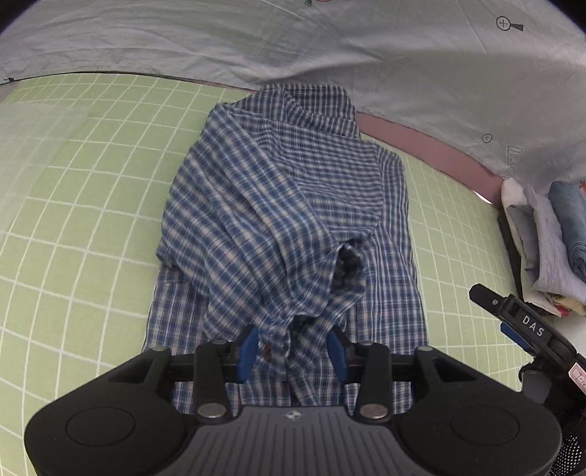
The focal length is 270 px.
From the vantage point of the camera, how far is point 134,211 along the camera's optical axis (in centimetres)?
22.4

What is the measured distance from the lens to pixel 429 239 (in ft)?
1.203

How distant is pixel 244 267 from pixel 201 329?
6.1 cm

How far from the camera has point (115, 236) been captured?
0.208m

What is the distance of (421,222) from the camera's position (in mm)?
376

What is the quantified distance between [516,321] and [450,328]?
15.4 centimetres

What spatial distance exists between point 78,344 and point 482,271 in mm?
549

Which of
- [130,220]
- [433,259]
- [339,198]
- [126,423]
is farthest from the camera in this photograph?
[433,259]

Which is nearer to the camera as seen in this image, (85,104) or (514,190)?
(85,104)

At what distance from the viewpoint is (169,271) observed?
20.3cm

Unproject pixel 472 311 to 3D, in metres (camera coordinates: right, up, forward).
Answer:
(0.264, -0.062, 0.342)

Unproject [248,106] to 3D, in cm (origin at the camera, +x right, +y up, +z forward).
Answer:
(-5.7, 20.4, 29.8)

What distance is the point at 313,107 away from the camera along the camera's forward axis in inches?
14.39

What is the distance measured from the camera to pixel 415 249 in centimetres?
34.3

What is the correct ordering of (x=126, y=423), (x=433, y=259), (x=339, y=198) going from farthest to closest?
1. (x=433, y=259)
2. (x=339, y=198)
3. (x=126, y=423)

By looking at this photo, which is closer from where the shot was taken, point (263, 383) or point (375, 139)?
point (263, 383)

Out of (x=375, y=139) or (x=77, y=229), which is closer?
(x=77, y=229)

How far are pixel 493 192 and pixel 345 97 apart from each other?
446 millimetres

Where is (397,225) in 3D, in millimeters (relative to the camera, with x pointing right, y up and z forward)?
(123, 52, 308)

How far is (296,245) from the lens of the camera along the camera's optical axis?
177 millimetres

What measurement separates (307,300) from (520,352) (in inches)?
18.62

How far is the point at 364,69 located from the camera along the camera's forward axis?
333mm

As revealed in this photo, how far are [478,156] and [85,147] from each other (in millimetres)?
687
